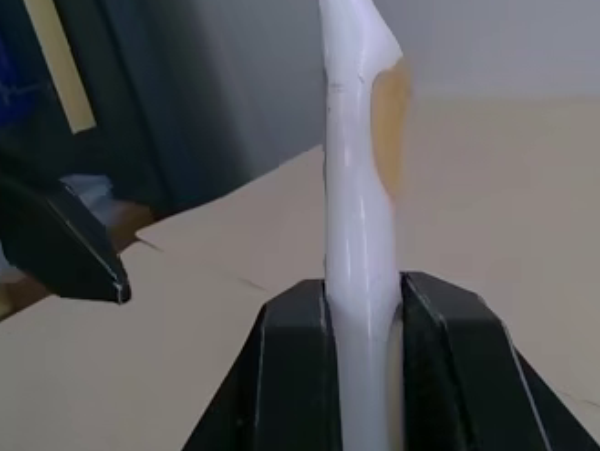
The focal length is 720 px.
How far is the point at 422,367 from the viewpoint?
76mm

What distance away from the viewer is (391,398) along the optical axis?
0.265 feet

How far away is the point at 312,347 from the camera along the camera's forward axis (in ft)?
0.24

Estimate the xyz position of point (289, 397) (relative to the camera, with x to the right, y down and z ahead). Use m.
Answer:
(-0.001, 0.016, 0.066)

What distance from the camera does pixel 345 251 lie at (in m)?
0.09

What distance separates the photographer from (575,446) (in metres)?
0.06

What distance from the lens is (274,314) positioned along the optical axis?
3.23 inches

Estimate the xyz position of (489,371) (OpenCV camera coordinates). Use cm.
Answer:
(1.8, 1.4, 6.9)

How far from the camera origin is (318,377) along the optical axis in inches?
2.70

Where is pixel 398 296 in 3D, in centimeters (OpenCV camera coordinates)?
(1.2, 0.9, 8.9)

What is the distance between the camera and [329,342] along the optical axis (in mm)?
75

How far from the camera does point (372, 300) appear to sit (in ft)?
0.28

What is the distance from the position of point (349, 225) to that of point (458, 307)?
1.9 cm
